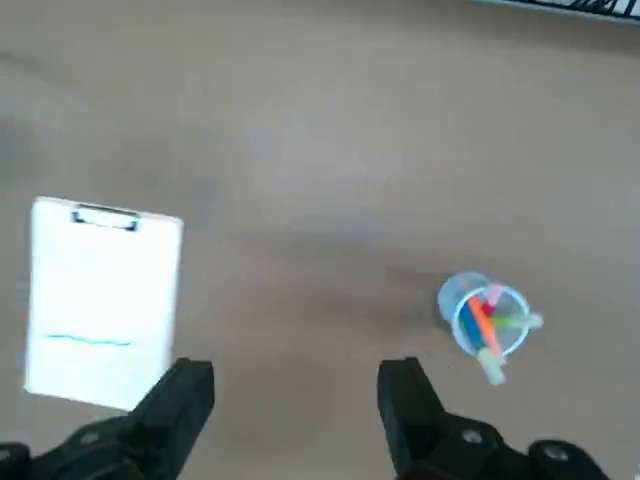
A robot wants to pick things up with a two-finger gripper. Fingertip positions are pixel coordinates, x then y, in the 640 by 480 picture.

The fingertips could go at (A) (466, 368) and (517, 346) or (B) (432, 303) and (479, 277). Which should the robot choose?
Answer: A

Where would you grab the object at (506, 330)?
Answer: [[440, 318], [499, 274]]

